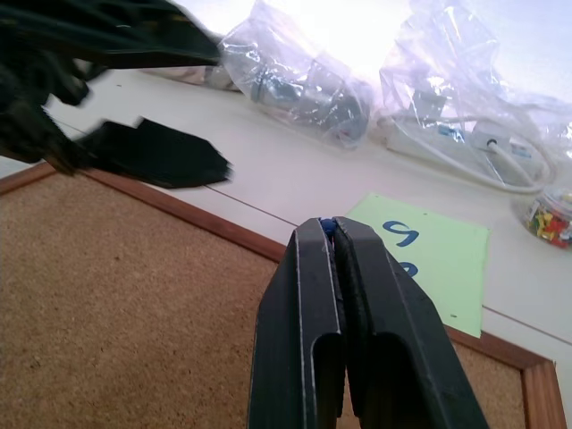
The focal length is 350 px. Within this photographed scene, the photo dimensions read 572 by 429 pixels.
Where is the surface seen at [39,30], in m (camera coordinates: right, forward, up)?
(-0.078, 0.111, 0.059)

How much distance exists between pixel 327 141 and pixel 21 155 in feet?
1.237

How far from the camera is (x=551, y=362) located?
206 mm

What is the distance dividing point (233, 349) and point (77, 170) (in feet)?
0.384

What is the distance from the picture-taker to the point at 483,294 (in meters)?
0.268

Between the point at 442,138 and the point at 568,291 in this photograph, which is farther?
the point at 442,138

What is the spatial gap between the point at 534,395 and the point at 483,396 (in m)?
0.028

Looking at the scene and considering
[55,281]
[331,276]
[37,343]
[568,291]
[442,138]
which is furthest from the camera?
[442,138]

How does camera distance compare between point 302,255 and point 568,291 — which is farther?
point 568,291

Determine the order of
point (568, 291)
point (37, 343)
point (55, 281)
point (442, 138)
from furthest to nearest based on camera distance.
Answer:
point (442, 138) → point (568, 291) → point (55, 281) → point (37, 343)

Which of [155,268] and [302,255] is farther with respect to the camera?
[155,268]

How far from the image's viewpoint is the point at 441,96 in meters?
0.428

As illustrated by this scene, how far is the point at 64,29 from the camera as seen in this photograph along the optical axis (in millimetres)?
111

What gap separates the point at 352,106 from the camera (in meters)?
0.468

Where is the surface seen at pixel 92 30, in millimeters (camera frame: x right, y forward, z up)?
(-63, 116, 62)

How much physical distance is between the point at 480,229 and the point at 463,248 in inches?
1.94

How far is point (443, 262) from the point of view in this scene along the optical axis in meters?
0.292

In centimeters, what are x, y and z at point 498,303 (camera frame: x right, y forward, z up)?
(16.3, 26.2, -6.7)

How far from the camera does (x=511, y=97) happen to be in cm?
40.9

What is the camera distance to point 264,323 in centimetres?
6.1

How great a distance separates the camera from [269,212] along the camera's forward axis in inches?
12.53

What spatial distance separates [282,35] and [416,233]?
1.252 ft

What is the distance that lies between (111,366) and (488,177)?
1.412 feet
